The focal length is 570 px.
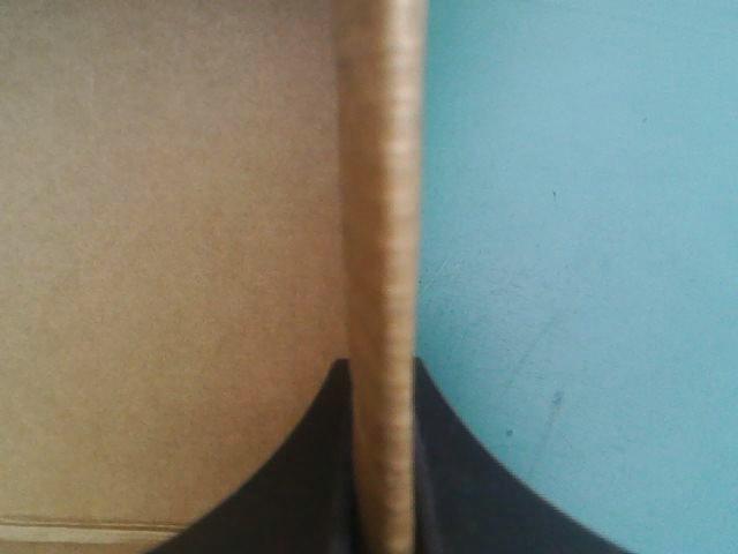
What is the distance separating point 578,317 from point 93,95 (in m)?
0.333

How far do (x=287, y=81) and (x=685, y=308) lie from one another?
13.34 inches

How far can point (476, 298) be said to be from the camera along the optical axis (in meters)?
0.405

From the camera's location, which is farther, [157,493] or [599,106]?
[599,106]

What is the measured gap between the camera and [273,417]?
16.4 centimetres

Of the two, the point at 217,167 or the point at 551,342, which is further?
the point at 551,342

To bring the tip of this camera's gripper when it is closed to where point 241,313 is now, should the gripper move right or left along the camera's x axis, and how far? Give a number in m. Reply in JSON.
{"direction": "left", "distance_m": 0.037}

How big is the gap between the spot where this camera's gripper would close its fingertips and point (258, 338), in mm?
51

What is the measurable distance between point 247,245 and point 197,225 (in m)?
0.014

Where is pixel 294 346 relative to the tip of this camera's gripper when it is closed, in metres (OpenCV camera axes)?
(-0.022, -0.005, 0.039)

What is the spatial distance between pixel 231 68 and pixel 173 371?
86 mm

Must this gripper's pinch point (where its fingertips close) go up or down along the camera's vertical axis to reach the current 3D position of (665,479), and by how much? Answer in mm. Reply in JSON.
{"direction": "down", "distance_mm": 108}

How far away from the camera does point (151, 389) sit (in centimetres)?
16.6

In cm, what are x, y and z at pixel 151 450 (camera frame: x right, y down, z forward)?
(-6.4, 5.9, 16.9)

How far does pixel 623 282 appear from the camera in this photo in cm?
39.3

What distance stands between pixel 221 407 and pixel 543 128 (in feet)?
1.155

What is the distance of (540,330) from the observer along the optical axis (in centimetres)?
39.1

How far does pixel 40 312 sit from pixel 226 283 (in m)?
0.055

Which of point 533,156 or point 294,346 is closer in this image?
point 294,346

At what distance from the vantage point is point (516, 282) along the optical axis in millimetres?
404

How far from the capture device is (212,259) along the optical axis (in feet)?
0.520

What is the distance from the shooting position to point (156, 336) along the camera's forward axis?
163 mm

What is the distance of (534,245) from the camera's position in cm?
41.0

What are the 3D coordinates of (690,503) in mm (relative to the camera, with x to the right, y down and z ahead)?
(194, 153, 346)

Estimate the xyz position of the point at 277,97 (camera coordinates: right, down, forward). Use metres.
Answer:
(-0.024, -0.040, 0.151)
